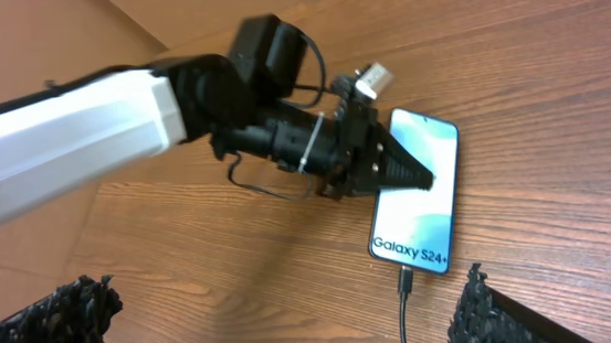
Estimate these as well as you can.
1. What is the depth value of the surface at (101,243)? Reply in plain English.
From the lens, the surface at (101,243) is about 73.0 centimeters away.
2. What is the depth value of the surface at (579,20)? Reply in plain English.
From the lens, the surface at (579,20) is about 39.3 centimeters away.
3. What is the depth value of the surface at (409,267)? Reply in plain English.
From the lens, the surface at (409,267) is about 34.9 centimeters away.
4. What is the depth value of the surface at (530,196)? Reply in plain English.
From the lens, the surface at (530,196) is about 35.2 centimeters away.
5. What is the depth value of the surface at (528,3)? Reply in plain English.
From the lens, the surface at (528,3) is about 43.2 centimeters away.
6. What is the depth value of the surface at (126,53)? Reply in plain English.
From the lens, the surface at (126,53) is about 90.0 centimeters away.
